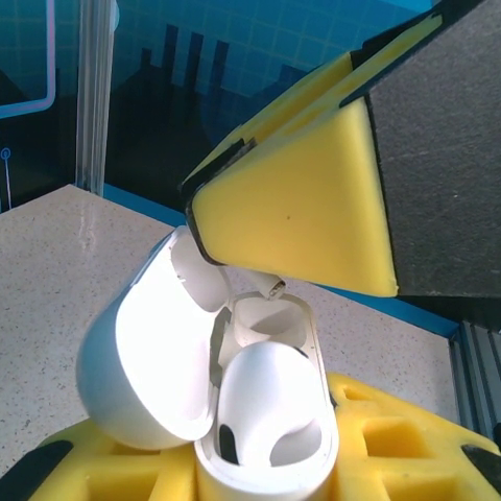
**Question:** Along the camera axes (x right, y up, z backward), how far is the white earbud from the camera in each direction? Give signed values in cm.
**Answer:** (0.2, -2.0, -5.9)

